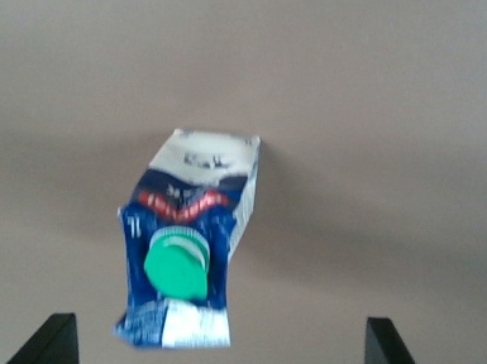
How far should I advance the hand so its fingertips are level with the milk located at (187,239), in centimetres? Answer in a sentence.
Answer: Only counting the approach direction, the milk located at (187,239) is forward of the fingertip plane by 8.6 cm.
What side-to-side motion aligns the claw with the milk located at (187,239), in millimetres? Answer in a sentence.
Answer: The lateral move that lines the hand up with the milk located at (187,239) is 24 mm to the left.
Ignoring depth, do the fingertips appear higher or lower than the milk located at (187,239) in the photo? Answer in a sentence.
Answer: In the photo, the fingertips appear lower than the milk located at (187,239).
